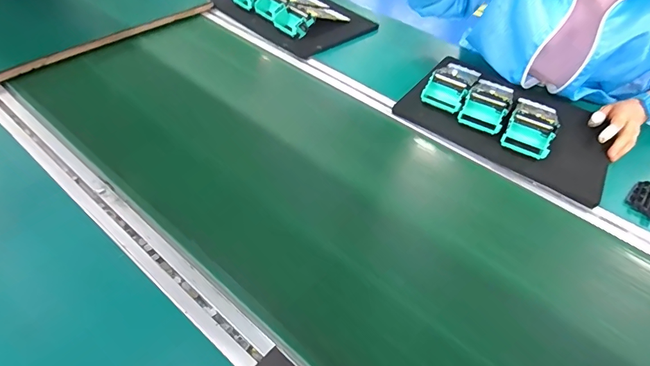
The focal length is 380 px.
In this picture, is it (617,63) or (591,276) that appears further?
(617,63)

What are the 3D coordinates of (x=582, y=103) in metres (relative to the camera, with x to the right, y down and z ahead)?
(0.493, -0.152, 0.708)

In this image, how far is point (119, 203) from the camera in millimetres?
515

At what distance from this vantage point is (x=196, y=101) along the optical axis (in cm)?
66.8

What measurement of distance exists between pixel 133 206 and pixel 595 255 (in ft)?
2.295

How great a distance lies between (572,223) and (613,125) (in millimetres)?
174

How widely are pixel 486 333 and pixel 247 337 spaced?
45.0 centimetres

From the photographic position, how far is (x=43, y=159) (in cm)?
58.7

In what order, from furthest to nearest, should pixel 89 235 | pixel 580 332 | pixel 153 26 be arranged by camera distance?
pixel 153 26, pixel 89 235, pixel 580 332

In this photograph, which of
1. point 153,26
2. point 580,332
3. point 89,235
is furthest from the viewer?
point 153,26

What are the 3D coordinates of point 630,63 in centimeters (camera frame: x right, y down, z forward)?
(54.8, -21.5, 65.9)

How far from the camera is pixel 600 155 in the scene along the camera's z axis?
24.13 inches

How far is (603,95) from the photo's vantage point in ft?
2.298

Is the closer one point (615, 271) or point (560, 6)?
point (615, 271)

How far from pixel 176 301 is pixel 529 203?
59.6 centimetres

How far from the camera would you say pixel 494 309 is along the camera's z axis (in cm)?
66.1

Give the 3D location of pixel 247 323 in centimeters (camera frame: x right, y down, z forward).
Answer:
(-8.3, 15.0, 41.0)

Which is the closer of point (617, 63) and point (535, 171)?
point (535, 171)

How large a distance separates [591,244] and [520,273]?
0.121 m

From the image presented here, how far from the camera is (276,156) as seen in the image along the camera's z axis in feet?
2.320

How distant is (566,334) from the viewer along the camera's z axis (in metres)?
0.574

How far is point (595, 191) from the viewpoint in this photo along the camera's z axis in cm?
55.8

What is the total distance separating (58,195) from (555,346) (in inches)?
31.75
